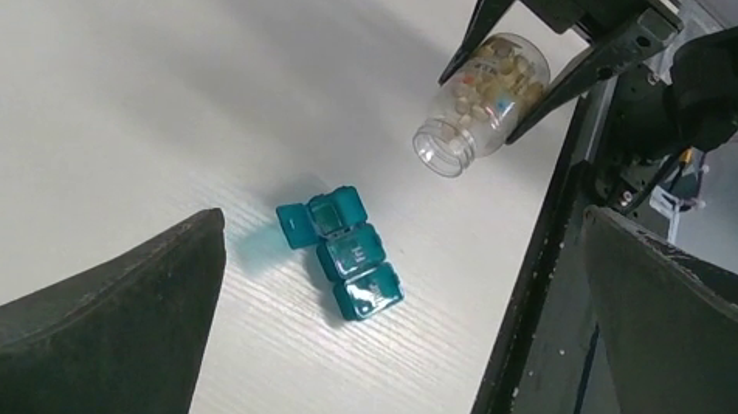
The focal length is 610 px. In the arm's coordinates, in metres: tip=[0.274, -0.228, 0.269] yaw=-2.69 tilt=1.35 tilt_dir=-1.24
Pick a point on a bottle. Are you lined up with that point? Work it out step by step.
Bottle: pixel (501, 82)
Spot straight below the gripper: (199, 347)
Offset right in the image ≈ 0.126 m
Offset up in the image ≈ 0.139 m
Image right, in the arm's axes = (cos(yaw), sin(yaw)) = (cos(-2.69), sin(-2.69)) = (-0.900, -0.436)
Image up, in the arm's axes = (-sin(yaw), cos(yaw)) = (0.436, -0.900)
Move = offset right × image right + offset up × image up = 0.126 × (-0.900, -0.436) + 0.139 × (0.436, -0.900) = (-0.053, -0.180) m
Target = tip + move = (0.274, -0.228) + (-0.053, -0.180) = (0.221, -0.408) m
Distance to move = √((-0.053)² + (-0.180)²) = 0.188 m
Lined up (within 0.02 m)? 0.188 ≥ 0.02, so no
